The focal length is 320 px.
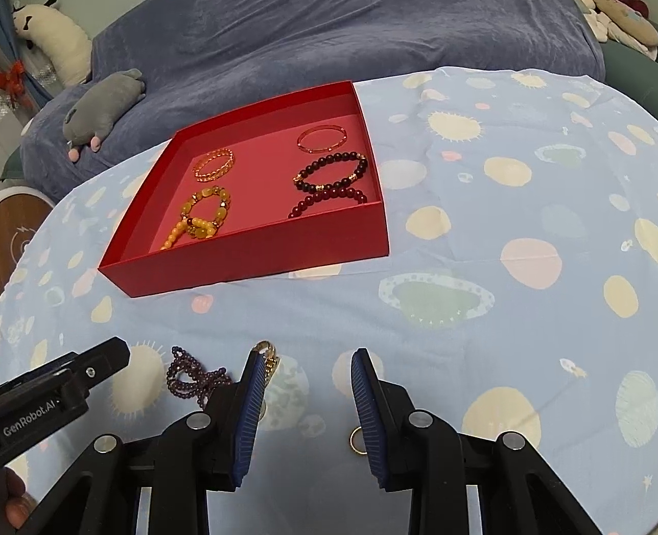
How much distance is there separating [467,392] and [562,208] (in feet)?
0.578

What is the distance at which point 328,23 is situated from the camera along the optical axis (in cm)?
88.8

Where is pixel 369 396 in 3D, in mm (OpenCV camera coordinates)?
(13, 40, 92)

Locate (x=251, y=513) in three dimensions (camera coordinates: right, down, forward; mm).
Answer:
(-41, 135, 132)

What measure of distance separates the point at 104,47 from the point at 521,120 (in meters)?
1.826

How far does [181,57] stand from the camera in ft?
3.429

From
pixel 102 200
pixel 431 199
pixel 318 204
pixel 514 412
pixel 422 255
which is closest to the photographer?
pixel 514 412

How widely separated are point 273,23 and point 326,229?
1178mm

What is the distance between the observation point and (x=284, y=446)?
0.155 m

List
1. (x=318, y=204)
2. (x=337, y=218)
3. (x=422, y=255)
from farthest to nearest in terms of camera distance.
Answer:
(x=318, y=204) > (x=422, y=255) > (x=337, y=218)

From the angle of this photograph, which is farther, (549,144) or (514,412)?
(549,144)

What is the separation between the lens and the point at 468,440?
7.3 centimetres

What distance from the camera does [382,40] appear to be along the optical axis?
0.742 meters

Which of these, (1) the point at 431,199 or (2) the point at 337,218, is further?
(1) the point at 431,199

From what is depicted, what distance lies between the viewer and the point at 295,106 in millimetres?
354

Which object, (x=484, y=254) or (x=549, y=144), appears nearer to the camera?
(x=484, y=254)

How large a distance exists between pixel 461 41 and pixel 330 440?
1000 mm

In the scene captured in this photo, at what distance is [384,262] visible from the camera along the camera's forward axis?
215 mm

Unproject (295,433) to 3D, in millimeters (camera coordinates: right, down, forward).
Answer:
(-18, 92, 159)

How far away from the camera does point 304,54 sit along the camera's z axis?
776mm

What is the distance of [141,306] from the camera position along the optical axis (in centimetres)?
24.8

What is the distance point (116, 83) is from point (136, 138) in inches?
16.17

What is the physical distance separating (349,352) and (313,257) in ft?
0.232
